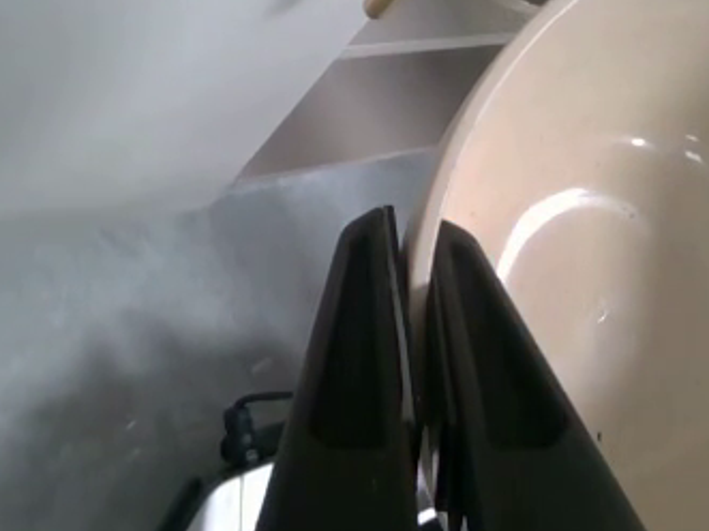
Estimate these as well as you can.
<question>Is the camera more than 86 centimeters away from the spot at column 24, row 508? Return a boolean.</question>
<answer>false</answer>
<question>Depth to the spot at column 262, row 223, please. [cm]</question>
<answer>84 centimeters, roughly.</answer>
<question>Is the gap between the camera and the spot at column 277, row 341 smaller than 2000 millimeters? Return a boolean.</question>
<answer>true</answer>
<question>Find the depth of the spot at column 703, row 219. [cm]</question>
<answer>17 centimeters.</answer>
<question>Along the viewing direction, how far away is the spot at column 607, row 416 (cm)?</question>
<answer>17 centimeters from the camera.</answer>
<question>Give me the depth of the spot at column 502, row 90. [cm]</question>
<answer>It's roughly 12 centimeters from the lens.</answer>
